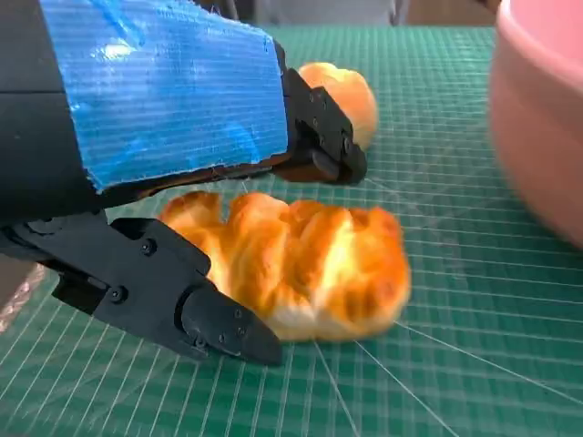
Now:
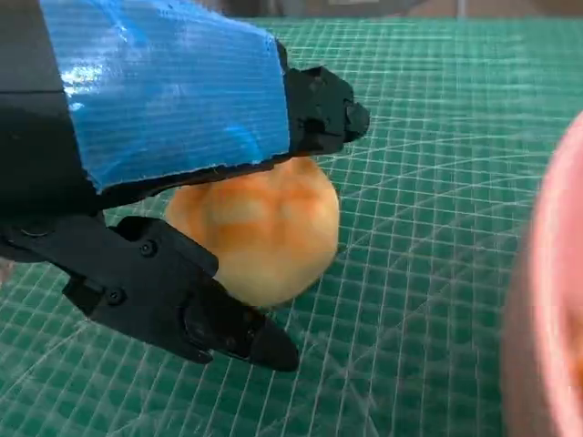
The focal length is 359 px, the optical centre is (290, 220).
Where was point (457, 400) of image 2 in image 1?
[466, 196]
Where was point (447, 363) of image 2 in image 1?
[456, 182]
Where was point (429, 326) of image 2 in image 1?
[440, 167]
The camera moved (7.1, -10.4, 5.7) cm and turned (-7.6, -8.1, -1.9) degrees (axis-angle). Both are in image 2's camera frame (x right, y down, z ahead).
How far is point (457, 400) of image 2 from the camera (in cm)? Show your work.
In image 1: (466, 196)
Lens distortion: small
With the camera's turn undone = (466, 196) rotated by (7.6, 8.1, 1.9) degrees = (540, 151)
Parallax in y = 151 − 400 = -249 px
Pixels from centre = 151 − 220 = -69 px
Depth = (focal length × move down − pixels from centre × move ahead) / parallax = (359 × (-10.4) − (-69) × 5.7) / (-249) = (-3733.6 − (-393.3)) / (-249) = -3340.3 / (-249) = 13.4 cm
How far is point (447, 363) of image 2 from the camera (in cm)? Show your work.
In image 1: (456, 182)
Lens distortion: small
With the camera's turn undone = (456, 182) rotated by (7.6, 8.1, 1.9) degrees = (530, 135)
Parallax in y = 135 − 363 = -228 px
Pixels from centre = 135 − 220 = -85 px
Depth = (focal length × move down − pixels from centre × move ahead) / parallax = (359 × (-10.4) − (-85) × 5.7) / (-228) = (-3733.6 − (-484.5)) / (-228) = -3249.1 / (-228) = 14.3 cm
